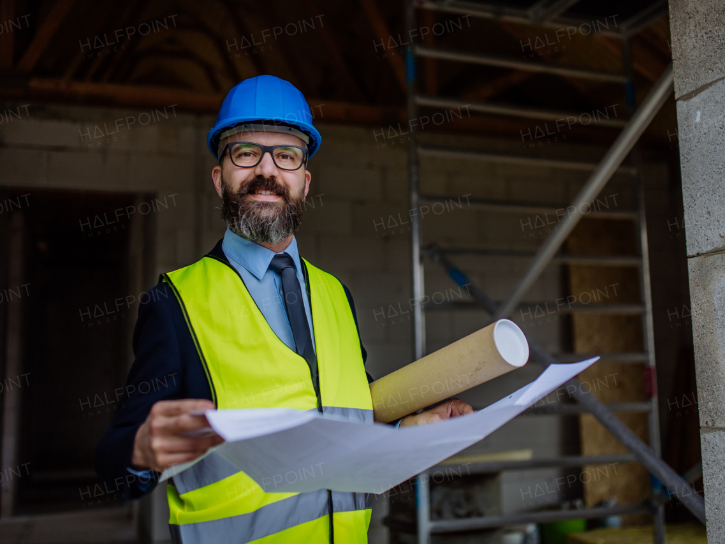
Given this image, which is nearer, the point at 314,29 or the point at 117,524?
the point at 314,29

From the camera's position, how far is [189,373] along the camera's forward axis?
4.10 ft

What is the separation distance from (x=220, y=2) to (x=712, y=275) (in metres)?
4.20

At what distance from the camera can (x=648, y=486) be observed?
494cm

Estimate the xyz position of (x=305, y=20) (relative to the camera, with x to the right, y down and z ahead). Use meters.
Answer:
(-0.41, -1.81, 4.63)

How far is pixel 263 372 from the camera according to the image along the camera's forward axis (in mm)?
1258

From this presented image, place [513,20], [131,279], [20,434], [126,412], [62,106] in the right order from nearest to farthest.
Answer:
[126,412]
[513,20]
[62,106]
[131,279]
[20,434]

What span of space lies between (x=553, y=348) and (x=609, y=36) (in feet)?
8.34

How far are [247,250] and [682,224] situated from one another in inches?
197

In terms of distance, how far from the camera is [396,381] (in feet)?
4.07

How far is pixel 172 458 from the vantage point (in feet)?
2.82

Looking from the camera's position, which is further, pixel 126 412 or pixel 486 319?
pixel 486 319

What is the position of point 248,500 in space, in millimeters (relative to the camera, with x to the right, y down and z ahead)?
(-213, 431, 1208)

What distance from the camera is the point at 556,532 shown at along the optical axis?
4334mm

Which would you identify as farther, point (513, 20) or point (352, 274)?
point (352, 274)

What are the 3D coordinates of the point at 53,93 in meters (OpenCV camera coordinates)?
(-1.90, -1.10, 3.96)

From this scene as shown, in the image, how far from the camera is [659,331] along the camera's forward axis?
5244 mm

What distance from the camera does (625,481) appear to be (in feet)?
16.1

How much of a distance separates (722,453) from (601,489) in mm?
3987

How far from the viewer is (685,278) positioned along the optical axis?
539 centimetres

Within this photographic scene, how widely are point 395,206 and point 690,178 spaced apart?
340 centimetres

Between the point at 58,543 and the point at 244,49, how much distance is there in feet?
12.9

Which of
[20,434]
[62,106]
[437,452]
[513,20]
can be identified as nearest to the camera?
[437,452]
